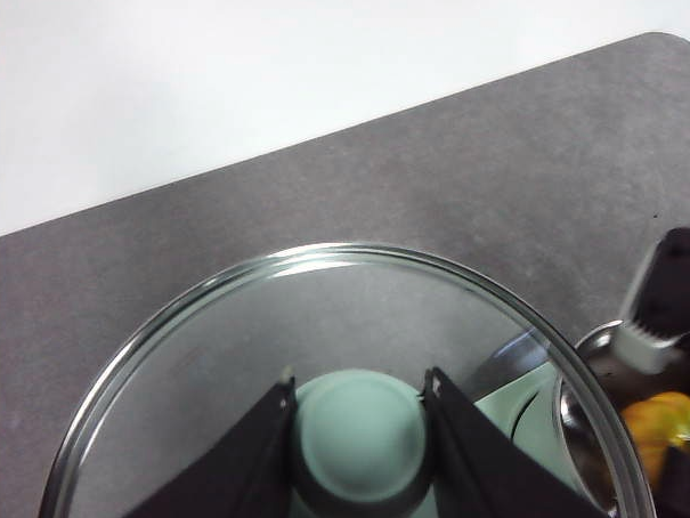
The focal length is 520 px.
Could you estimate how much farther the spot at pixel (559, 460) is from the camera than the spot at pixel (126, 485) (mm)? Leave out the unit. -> 78
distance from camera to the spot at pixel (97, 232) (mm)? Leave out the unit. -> 528
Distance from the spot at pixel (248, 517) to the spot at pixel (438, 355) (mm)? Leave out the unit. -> 396
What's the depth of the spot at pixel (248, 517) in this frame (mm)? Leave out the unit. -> 81
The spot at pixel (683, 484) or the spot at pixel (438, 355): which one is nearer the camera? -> spot at pixel (683, 484)
